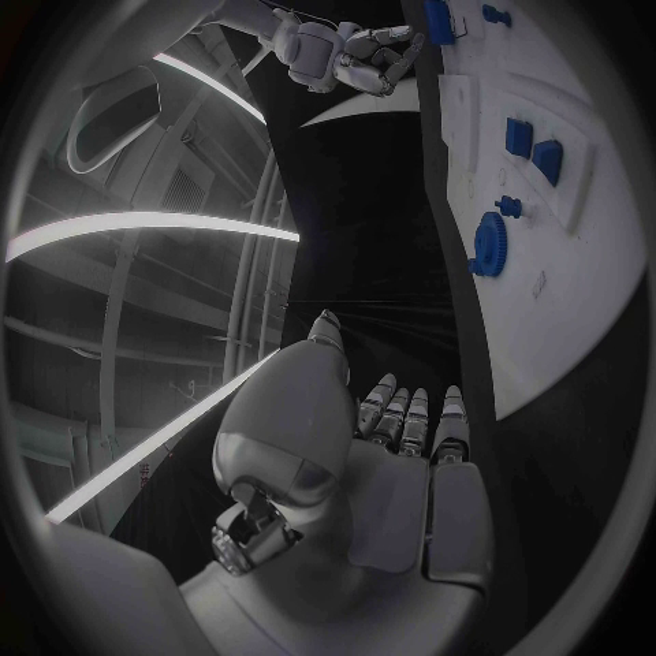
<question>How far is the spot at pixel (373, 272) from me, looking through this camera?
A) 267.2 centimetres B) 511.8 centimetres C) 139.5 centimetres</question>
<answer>C) 139.5 centimetres</answer>
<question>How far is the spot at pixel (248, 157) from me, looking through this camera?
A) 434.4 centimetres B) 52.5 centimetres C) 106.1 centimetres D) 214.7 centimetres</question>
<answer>D) 214.7 centimetres</answer>
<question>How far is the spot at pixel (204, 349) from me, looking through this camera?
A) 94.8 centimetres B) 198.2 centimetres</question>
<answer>B) 198.2 centimetres</answer>
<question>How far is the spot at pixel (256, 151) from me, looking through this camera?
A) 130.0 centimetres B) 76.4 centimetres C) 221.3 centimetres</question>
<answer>C) 221.3 centimetres</answer>
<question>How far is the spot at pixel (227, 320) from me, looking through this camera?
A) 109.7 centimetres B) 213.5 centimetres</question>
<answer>B) 213.5 centimetres</answer>
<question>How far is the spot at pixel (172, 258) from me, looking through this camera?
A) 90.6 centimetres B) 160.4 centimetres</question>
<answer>B) 160.4 centimetres</answer>
